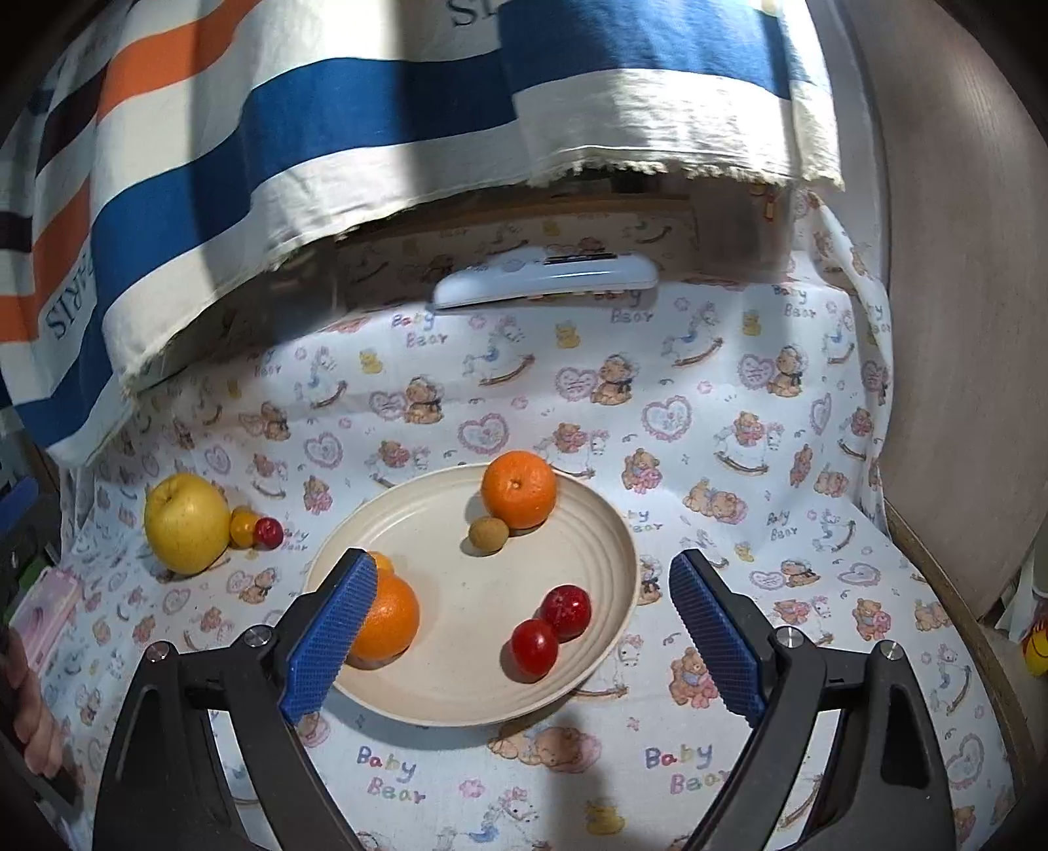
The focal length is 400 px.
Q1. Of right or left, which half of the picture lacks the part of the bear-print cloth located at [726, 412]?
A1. left

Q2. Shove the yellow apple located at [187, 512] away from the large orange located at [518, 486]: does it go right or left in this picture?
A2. left

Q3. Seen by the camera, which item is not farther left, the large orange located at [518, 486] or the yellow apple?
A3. the large orange

